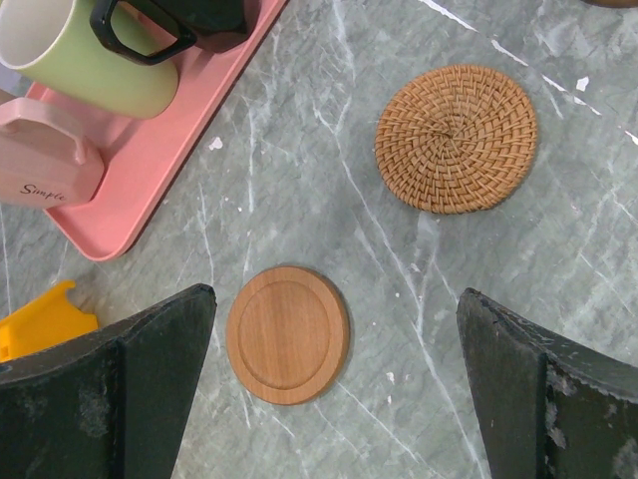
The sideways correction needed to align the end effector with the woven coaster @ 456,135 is 0.07 metres to the right.
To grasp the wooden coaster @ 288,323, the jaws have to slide left.
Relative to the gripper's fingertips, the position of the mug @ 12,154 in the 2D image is higher.
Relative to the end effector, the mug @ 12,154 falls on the left.
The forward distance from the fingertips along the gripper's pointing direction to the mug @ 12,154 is 0.15 metres.
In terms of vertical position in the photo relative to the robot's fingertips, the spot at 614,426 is further down.
